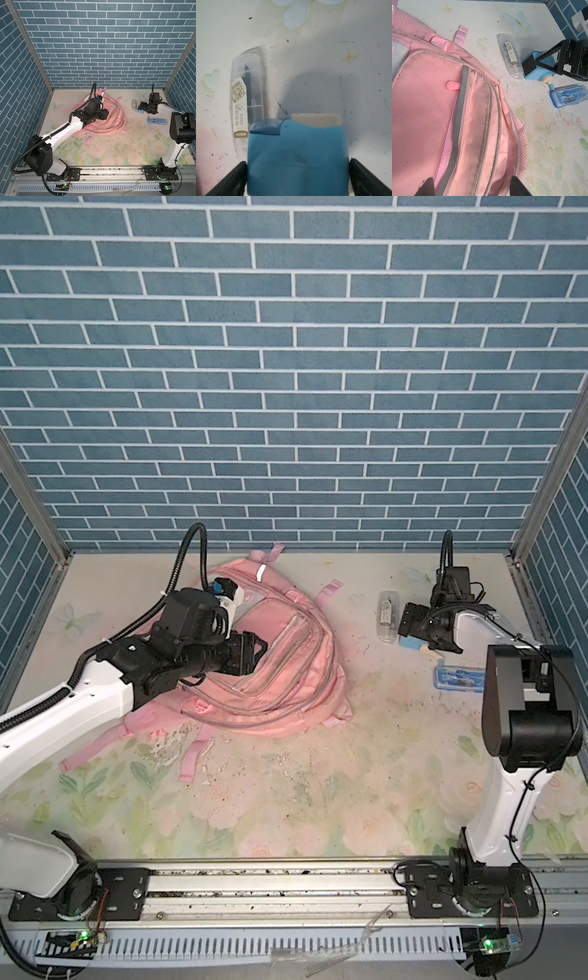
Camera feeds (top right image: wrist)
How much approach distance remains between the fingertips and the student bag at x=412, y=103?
In the gripper's forward direction, the gap from the tips to the student bag at x=412, y=103 measures 12.1 cm.

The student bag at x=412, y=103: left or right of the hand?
Relative to the gripper, the student bag at x=412, y=103 is on the left.

